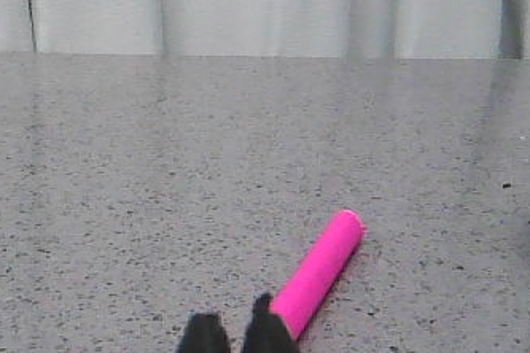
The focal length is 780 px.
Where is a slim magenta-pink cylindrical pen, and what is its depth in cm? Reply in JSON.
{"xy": [315, 275], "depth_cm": 30.7}
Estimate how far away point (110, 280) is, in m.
0.322
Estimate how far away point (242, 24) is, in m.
0.676
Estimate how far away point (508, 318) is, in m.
0.305
